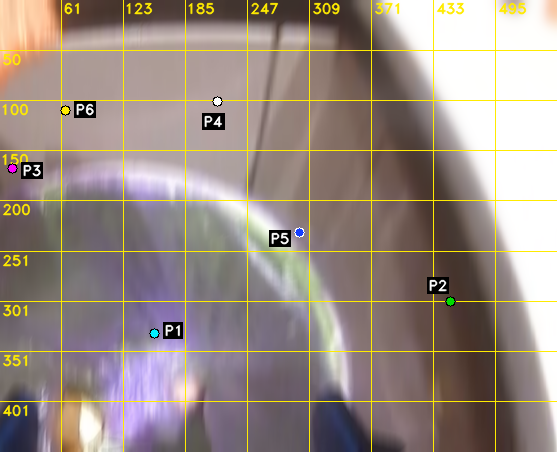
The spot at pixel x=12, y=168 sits 29.1 cm from the camera.
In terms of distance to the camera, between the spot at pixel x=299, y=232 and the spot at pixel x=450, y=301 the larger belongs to the spot at pixel x=299, y=232.
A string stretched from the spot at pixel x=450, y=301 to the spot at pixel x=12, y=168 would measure 29.3 cm.
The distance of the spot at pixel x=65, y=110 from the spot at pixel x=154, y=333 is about 23.0 cm.
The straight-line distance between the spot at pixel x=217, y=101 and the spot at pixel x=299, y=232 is 10.0 cm.
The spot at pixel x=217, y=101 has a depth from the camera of 29.0 cm.
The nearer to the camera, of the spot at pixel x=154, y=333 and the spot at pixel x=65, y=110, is the spot at pixel x=65, y=110.
